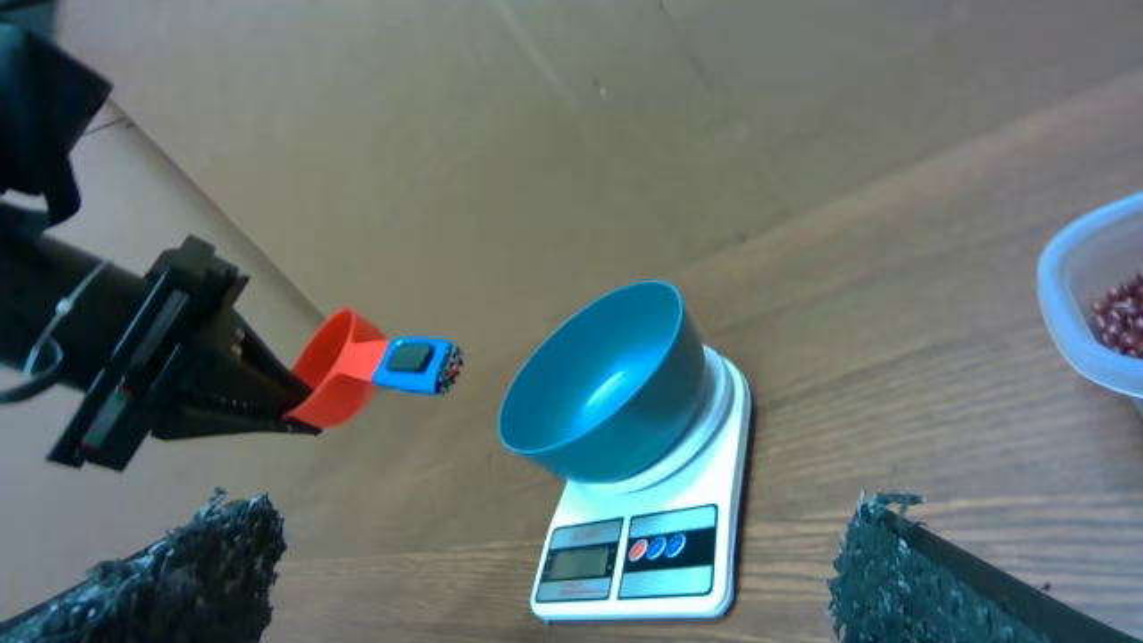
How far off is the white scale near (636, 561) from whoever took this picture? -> 36.6 centimeters
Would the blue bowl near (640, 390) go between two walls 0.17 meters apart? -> yes
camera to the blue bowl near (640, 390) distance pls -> 35.1 centimeters
